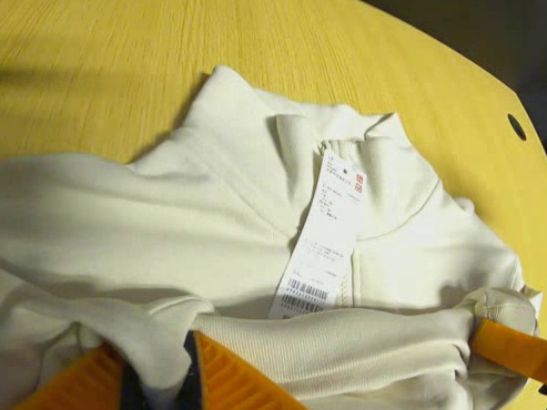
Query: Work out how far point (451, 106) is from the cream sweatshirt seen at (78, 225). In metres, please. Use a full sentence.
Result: The cream sweatshirt seen at (78, 225) lies at a distance from point (451, 106) of about 0.414 meters.
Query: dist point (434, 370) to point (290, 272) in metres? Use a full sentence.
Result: Measured point to point, point (434, 370) and point (290, 272) are 0.117 meters apart.
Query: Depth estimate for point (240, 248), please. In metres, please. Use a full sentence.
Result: Looking through the camera, point (240, 248) is about 0.176 meters away.
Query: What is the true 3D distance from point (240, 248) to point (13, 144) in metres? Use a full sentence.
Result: The actual distance between point (240, 248) and point (13, 144) is close to 0.135 meters.
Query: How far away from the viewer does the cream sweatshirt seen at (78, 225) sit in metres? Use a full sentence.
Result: The distance between the lens and the cream sweatshirt seen at (78, 225) is 0.138 meters.
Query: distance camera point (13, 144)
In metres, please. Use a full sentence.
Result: The image puts point (13, 144) at a depth of 0.146 meters.
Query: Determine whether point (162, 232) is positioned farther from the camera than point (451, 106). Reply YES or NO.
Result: NO.
